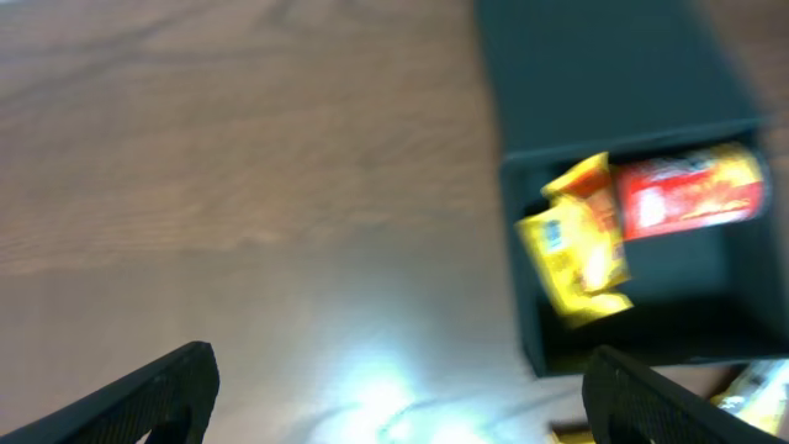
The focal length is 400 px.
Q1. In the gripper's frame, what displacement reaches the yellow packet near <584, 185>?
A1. right by 16.0 centimetres, down by 4.9 centimetres and forward by 24.8 centimetres

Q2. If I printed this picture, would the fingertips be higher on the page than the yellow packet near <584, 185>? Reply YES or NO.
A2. NO

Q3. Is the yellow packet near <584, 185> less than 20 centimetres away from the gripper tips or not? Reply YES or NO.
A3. NO

